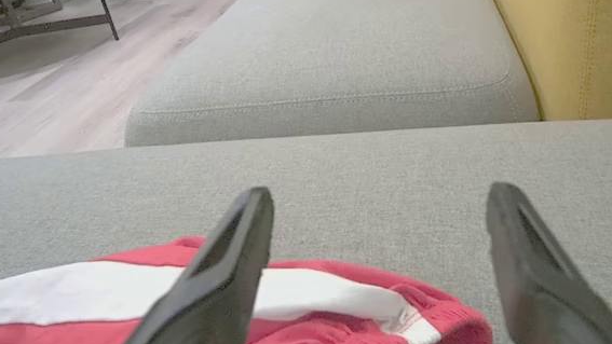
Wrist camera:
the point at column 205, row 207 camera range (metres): 0.410
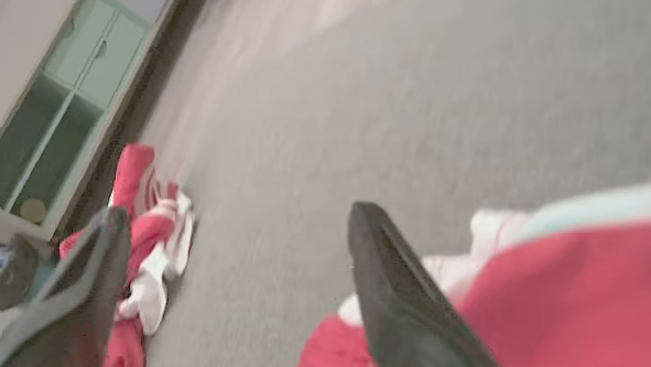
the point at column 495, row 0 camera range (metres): 0.281
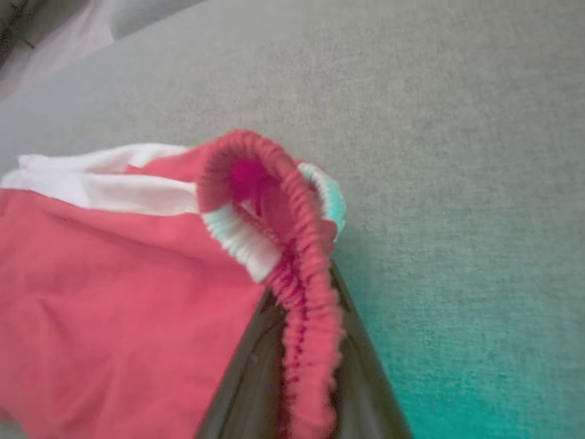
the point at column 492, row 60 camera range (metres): 0.134
